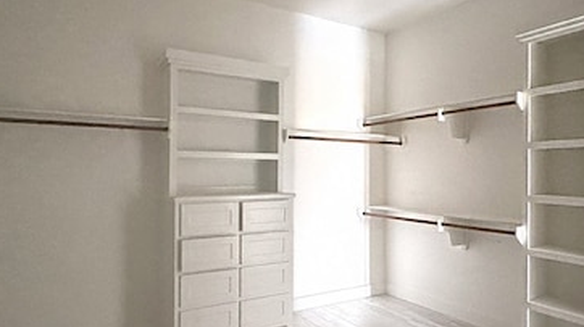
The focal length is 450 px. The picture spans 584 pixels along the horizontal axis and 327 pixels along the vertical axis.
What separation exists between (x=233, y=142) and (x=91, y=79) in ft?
3.28

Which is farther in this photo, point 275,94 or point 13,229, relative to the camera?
point 275,94

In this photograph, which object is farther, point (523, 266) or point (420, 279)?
point (420, 279)

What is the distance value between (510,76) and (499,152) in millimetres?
546

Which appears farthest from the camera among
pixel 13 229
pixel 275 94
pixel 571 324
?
pixel 275 94

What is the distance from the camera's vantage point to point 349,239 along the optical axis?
13.2 ft

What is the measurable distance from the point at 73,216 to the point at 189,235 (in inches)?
28.6

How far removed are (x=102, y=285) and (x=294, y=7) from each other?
2508 mm

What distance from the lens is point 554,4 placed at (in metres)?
2.71

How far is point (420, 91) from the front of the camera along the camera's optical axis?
12.6 feet

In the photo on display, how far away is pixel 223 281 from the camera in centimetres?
315

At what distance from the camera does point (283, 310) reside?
332cm

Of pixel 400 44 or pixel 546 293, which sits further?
pixel 400 44

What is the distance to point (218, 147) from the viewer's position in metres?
3.53

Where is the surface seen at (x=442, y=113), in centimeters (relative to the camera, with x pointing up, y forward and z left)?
(37, 318, -112)

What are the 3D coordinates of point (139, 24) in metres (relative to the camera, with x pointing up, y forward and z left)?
(0.94, 3.32, 1.00)

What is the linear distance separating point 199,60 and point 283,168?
100 centimetres

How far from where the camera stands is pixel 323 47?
157 inches

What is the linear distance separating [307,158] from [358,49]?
116 centimetres

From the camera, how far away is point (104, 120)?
295 cm

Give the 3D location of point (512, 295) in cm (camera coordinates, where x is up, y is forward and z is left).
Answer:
(-95, 295, -158)

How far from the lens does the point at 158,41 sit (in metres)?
3.37

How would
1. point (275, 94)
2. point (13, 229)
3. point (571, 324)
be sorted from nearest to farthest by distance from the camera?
1. point (571, 324)
2. point (13, 229)
3. point (275, 94)
